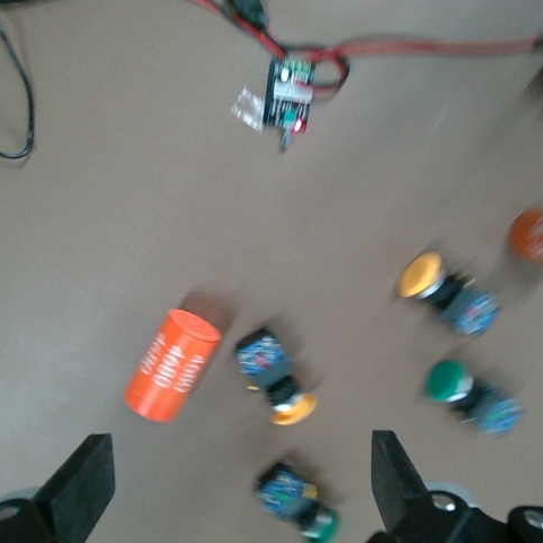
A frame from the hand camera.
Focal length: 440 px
Operator: Checking alignment with the orange cylinder at 174,361: does the arm go left or right? Tell me briefly.
Robot: Looks like left.
Operator: How far should the fingers shift up or down, in the wrist frame, to be in line with the small circuit board at 290,79, in millimeters? Tell me briefly.
Robot: Shift 198 millimeters up to line up.
Operator: lateral offset of the small circuit board at 290,79 from the gripper fingers, in millimeters? Tell me briefly.
Robot: 23 millimeters right to line up with the small circuit board at 290,79.
